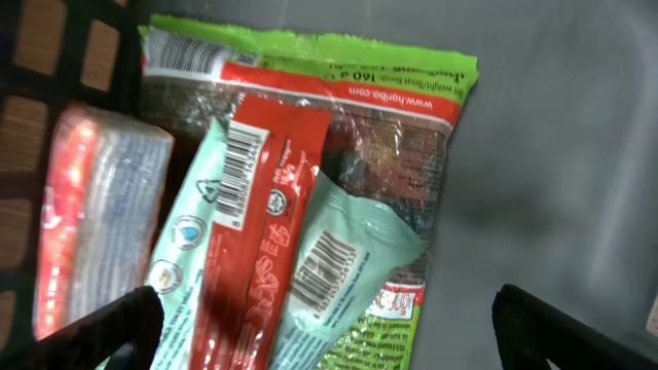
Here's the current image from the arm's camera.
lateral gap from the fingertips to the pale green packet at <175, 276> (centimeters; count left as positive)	5.4
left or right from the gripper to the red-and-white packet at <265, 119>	left
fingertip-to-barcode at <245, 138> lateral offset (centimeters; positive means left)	2.6
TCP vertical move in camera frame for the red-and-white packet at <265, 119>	up
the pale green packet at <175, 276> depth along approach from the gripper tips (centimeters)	2.0
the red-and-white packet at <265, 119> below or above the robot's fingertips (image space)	above
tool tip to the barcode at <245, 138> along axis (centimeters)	3.1
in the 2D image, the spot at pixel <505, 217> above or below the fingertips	above
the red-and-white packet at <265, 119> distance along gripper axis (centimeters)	3.5
